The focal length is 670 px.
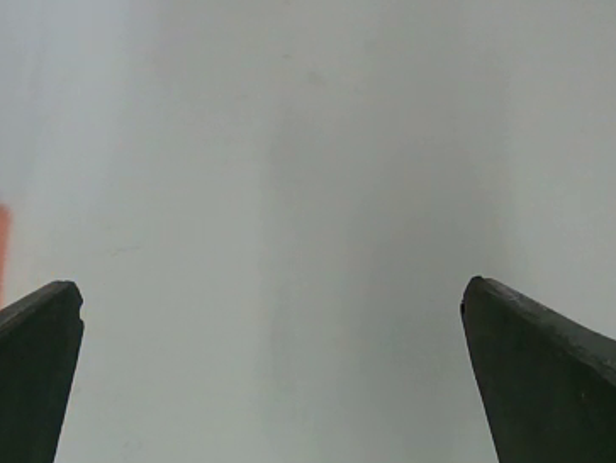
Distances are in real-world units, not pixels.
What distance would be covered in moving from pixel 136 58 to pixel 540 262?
15.31 inches

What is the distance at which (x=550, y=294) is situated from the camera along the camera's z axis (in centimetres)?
39.4

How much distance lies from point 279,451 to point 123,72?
359mm

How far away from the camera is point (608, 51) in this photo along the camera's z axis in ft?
1.357

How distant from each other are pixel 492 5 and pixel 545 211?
0.492 ft

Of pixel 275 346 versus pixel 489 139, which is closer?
pixel 489 139

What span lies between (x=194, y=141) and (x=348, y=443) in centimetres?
26.4

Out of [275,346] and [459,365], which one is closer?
[459,365]

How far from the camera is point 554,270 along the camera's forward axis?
39.6 centimetres

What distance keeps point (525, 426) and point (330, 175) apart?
367mm

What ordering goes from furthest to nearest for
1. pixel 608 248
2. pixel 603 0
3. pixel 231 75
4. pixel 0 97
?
pixel 0 97 > pixel 231 75 > pixel 603 0 > pixel 608 248

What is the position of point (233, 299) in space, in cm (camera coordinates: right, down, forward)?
(-5.5, 4.9, 48.5)

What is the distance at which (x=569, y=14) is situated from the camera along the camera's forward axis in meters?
0.429

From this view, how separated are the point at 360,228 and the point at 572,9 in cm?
19.6

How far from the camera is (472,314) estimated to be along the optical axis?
0.481 ft

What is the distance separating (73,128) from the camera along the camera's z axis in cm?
60.2

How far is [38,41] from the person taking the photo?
65.5cm

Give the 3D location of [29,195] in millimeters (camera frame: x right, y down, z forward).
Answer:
(-260, -33, 606)

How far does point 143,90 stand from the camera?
1.884ft

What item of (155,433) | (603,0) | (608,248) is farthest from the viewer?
(155,433)

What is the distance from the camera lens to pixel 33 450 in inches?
4.69

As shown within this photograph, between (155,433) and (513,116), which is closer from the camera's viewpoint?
(513,116)

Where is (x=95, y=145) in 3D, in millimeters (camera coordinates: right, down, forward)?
(-190, -78, 584)
